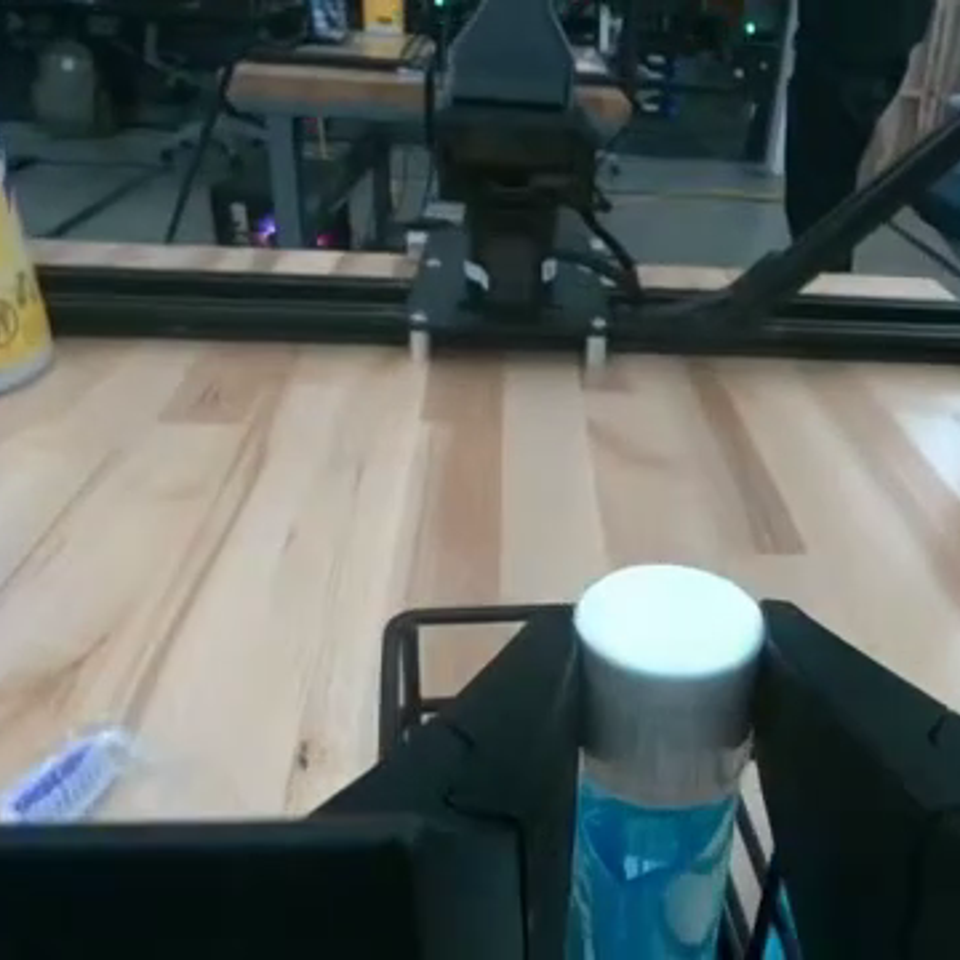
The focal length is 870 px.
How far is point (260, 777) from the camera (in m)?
0.253
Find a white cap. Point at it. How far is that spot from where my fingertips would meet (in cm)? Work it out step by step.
Where the fingertips would meet: at (669, 639), depth ≈ 11.0 cm
White cap: at (670, 628), depth ≈ 9.9 cm
Forward = object depth − fingertip depth = 9.9 − 11.0 = -1.1 cm
Right of the fingertips ≈ -0.1 cm
Down from the fingertips ≈ -0.3 cm
Straight-line distance = √(forward² + right² + down²) = √((-1.1)² + (-0.1)² + (-0.3)²) = 1.1 cm
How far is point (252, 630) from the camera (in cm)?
30.7
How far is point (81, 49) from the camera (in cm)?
392.7
